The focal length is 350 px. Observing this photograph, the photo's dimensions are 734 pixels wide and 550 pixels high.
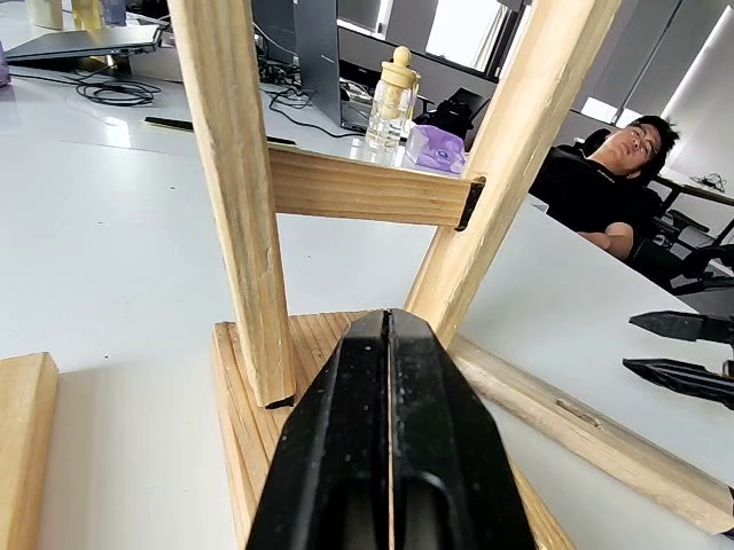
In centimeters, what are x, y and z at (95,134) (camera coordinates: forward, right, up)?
(42.0, -34.3, 19.8)

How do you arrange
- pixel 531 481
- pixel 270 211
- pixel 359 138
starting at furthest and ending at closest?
pixel 359 138 > pixel 531 481 > pixel 270 211

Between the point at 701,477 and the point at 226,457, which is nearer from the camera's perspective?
the point at 226,457

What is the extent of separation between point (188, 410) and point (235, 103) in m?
0.15

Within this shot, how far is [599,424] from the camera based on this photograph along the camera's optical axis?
0.23 m

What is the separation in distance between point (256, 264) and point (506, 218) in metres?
0.13

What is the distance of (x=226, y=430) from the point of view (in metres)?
0.16

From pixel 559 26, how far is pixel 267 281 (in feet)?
0.55

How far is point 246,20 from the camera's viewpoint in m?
0.10

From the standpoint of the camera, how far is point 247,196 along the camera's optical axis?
117mm

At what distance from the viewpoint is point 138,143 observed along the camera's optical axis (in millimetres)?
434

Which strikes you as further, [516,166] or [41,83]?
[41,83]

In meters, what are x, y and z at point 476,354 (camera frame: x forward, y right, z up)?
(0.252, 0.070, -0.041)

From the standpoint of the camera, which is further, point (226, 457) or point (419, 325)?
point (226, 457)

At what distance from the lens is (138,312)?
0.22 m

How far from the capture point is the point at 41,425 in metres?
0.15

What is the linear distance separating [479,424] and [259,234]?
0.10 m

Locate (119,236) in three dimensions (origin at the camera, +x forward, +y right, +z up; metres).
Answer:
(0.280, -0.208, 0.049)

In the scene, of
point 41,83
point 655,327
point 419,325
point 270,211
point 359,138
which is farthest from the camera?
point 359,138

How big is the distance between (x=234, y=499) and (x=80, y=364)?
0.12 metres

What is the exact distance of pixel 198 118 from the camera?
10.4cm

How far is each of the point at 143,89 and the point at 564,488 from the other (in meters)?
0.81

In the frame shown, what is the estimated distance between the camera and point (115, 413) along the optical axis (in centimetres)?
17.1
